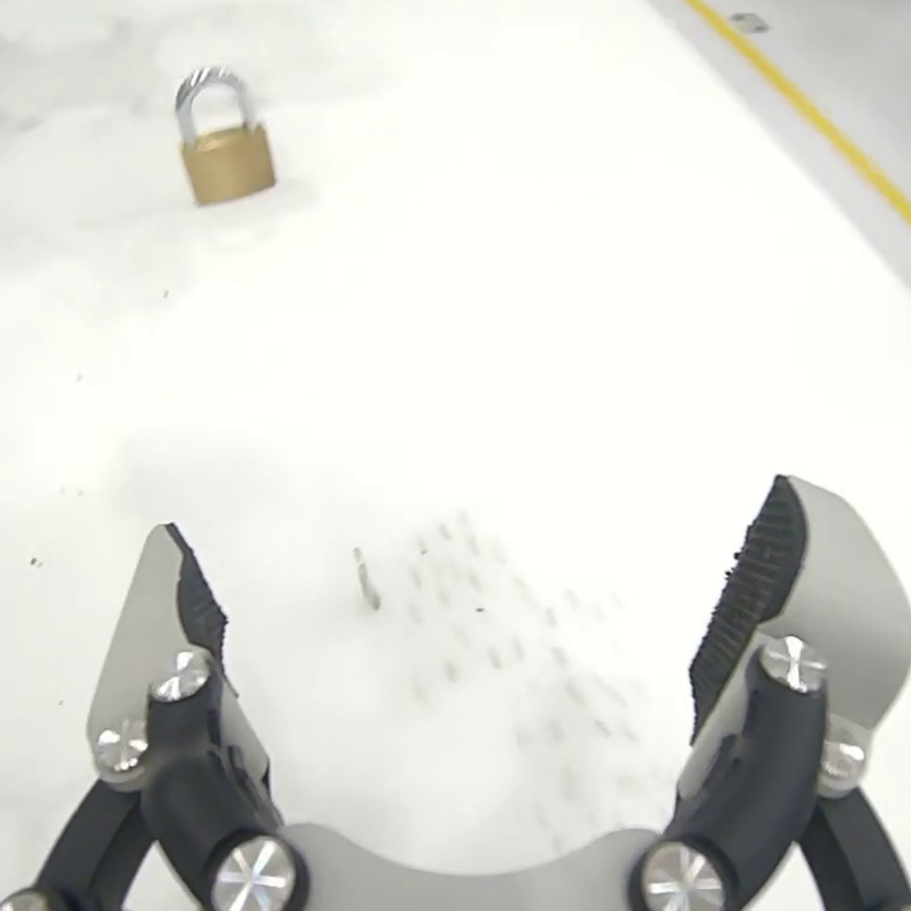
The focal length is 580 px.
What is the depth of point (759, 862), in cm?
6.2
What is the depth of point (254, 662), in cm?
20.4
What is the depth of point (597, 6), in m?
0.45
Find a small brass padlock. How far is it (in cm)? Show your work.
Pixel: (230, 163)
Edges: (181, 143), (260, 123)
Span in the image = sqrt((260 - 181)^2 + (143 - 123)^2) = 81 px
Real span: about 4.1 cm
Distance = focal length * real span / span in the image = 580 * 4.1 / 81 = 29.4 cm
